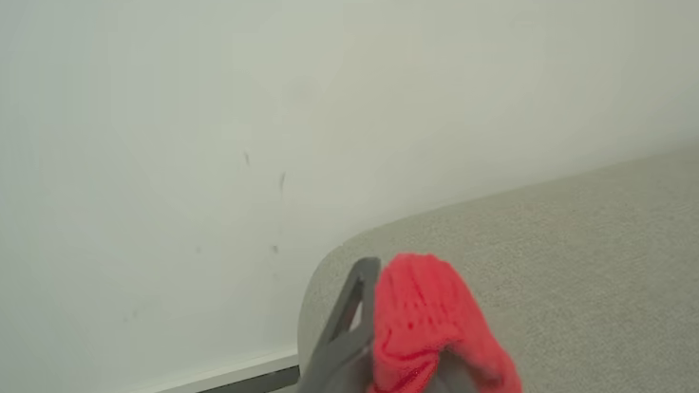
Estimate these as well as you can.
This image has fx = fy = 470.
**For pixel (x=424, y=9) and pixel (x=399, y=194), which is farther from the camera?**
Pixel (x=399, y=194)

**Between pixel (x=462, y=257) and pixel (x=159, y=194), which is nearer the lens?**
Pixel (x=462, y=257)

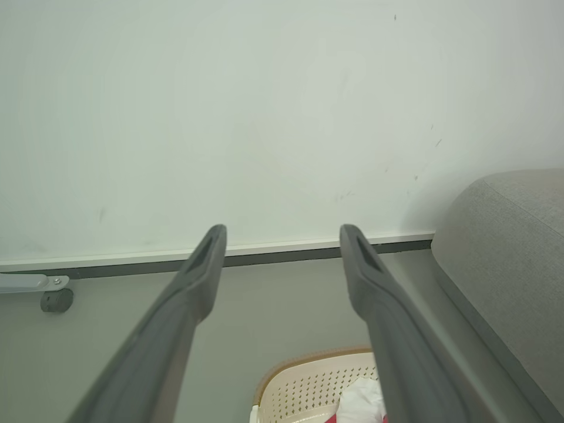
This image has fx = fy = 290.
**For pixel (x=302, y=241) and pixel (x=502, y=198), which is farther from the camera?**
Pixel (x=302, y=241)

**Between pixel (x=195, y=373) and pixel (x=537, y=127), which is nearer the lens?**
Pixel (x=195, y=373)

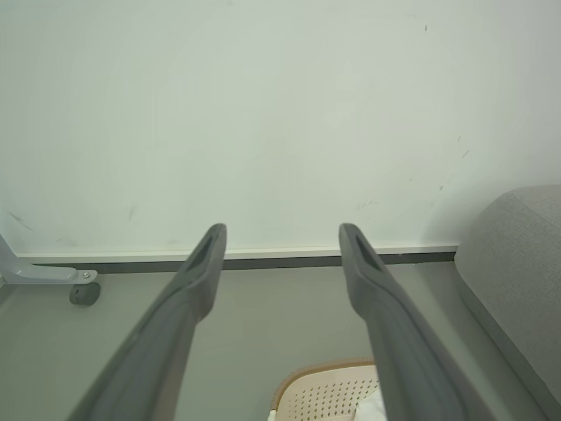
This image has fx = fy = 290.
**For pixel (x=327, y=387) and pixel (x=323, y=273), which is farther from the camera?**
Pixel (x=323, y=273)

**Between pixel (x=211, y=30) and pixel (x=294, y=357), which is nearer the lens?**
Pixel (x=211, y=30)

